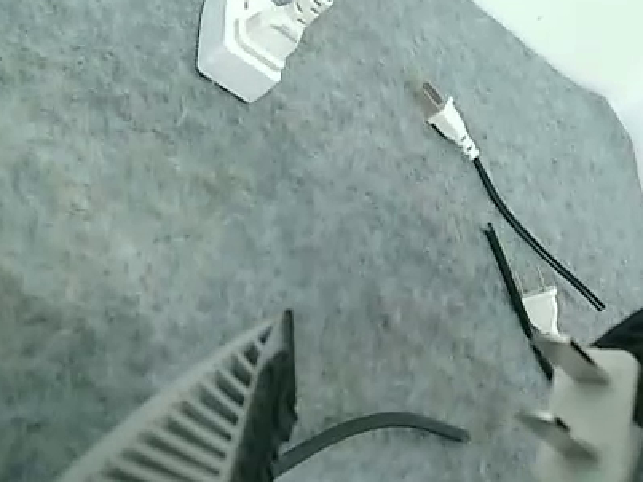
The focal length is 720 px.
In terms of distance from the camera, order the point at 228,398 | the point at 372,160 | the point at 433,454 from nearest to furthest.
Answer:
the point at 228,398 < the point at 433,454 < the point at 372,160

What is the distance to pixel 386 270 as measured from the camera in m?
0.245

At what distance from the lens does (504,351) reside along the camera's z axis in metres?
0.273

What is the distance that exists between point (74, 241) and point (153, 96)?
0.170 ft

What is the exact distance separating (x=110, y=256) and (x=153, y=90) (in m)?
0.053

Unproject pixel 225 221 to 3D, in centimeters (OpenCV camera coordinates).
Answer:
(-2.7, -0.6, 20.8)

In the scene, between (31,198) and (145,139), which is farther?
(145,139)

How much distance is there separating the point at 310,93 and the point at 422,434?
120 millimetres

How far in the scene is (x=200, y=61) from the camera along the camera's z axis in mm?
219

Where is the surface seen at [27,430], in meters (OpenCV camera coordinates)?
(-0.061, 0.039, 0.157)

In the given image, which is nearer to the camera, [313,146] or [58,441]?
[58,441]

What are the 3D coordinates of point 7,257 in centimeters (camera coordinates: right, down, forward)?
(-7.0, 0.4, 16.6)

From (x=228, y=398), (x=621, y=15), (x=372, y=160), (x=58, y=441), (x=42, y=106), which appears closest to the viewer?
(x=228, y=398)

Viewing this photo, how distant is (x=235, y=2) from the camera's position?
0.225 metres

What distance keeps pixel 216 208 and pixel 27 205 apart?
0.051 meters

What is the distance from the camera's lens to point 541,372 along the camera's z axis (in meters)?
0.285

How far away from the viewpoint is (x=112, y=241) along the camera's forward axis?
18.4 cm

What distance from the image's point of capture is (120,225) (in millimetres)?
186

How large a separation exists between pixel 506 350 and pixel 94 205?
164 mm

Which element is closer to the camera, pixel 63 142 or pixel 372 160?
pixel 63 142

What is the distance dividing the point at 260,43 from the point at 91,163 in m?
0.068

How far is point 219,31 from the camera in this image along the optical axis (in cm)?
21.7

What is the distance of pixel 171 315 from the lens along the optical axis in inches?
7.36
